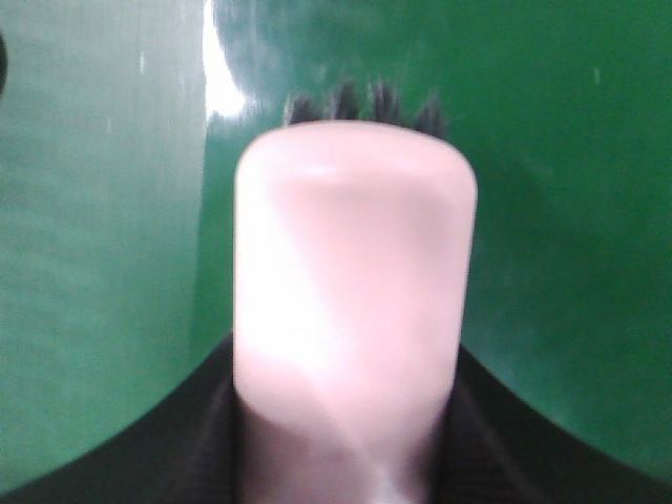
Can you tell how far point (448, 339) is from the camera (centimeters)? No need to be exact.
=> 10 cm.
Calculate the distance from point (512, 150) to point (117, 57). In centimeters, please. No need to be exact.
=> 16 cm.
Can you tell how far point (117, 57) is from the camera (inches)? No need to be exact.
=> 8 in.
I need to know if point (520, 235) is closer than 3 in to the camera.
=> Nope.
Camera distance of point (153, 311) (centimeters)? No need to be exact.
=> 24 cm.
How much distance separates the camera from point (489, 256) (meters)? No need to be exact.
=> 0.22 m.
